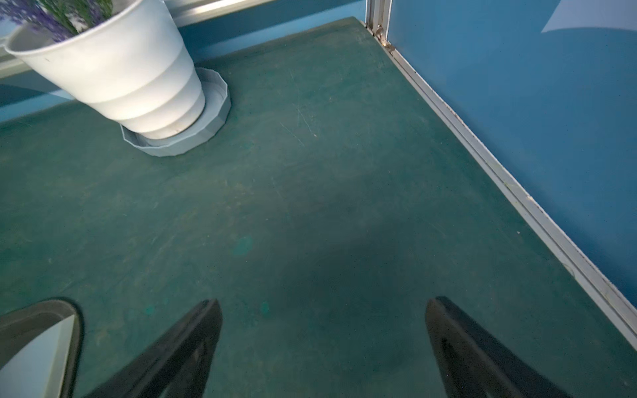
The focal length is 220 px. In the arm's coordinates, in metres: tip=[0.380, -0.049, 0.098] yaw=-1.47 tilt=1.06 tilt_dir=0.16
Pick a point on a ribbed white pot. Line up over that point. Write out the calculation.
Ribbed white pot: at (124, 67)
Where the gripper would land: (334, 337)
Offset right in the picture ≈ -0.176 m
Offset up in the picture ≈ 0.185 m
Picture right, in the arm's axes = (cos(yaw), sin(yaw)) = (cos(-1.47), sin(-1.47)) = (0.101, -0.995)
Picture up, in the arm's axes = (-sin(yaw), cos(yaw)) = (0.995, 0.101)
Move = offset right × picture right + offset up × picture up = -0.176 × (0.101, -0.995) + 0.185 × (0.995, 0.101) = (0.166, 0.194) m
Target = tip + move = (0.380, -0.049) + (0.166, 0.194) = (0.546, 0.145) m
Distance to move = √(0.166² + 0.194²) = 0.255 m
Lined up to begin with (within 0.02 m)? 0.255 ≥ 0.02, so no
